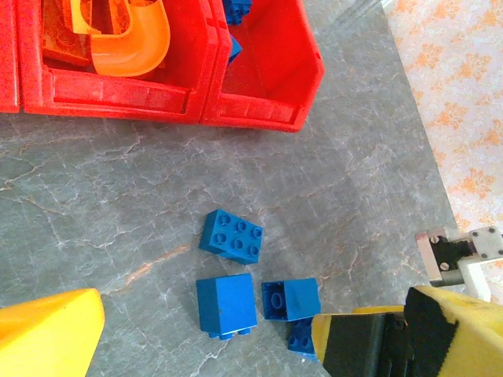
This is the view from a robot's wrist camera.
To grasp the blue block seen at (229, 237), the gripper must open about 1.4 inches.
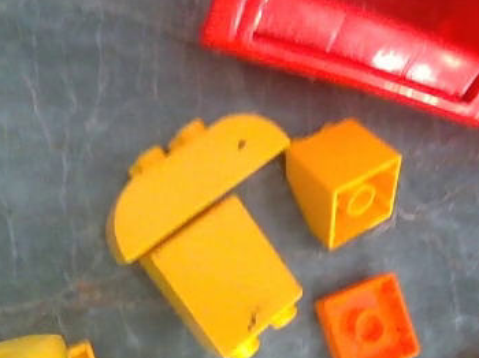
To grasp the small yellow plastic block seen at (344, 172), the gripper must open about 1.6 inches.
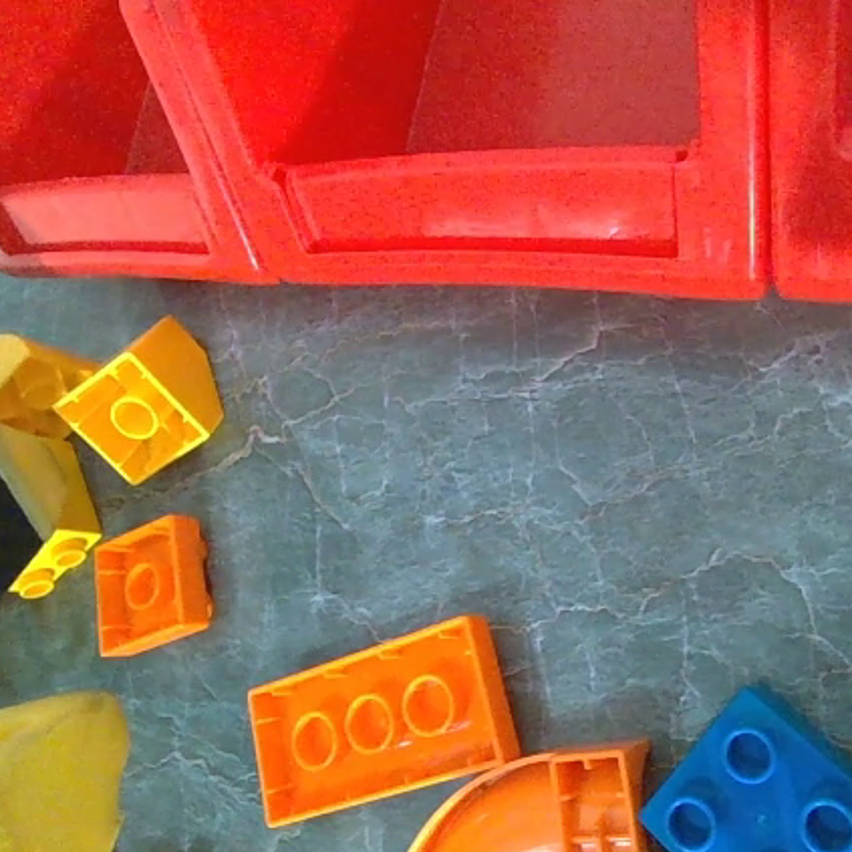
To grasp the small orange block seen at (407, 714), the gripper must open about 1.3 inches.
